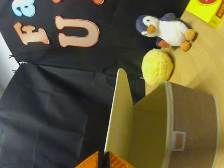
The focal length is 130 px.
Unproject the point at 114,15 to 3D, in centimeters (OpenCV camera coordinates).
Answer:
(2.2, -44.5, 61.4)

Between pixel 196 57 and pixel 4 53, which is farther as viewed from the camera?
pixel 4 53

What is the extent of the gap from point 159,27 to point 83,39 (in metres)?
0.575

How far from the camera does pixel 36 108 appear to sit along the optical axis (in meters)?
0.870

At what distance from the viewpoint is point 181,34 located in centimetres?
36.4

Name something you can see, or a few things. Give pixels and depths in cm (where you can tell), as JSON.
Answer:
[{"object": "storage box", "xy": [191, 129], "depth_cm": 17.4}, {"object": "yellow carton", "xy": [209, 2]}, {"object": "yellow plush ball", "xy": [156, 66], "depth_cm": 46.6}, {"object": "worktop", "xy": [222, 61]}, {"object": "toy penguin", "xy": [166, 30], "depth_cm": 38.1}]

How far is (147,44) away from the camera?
779 mm

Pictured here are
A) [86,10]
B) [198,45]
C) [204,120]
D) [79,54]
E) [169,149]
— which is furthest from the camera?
[79,54]

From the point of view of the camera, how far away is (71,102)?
37.92 inches

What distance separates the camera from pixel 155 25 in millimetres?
384

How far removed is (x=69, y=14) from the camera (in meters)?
0.621

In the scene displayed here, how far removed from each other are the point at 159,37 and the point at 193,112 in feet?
1.168

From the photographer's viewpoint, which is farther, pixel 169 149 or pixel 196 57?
pixel 196 57

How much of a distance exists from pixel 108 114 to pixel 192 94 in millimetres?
825

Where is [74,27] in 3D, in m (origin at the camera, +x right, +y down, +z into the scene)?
(-0.230, -0.429, 0.713)

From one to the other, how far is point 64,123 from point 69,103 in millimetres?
189

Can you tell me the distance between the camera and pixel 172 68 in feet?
1.559

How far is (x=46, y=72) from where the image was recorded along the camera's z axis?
1.074 m
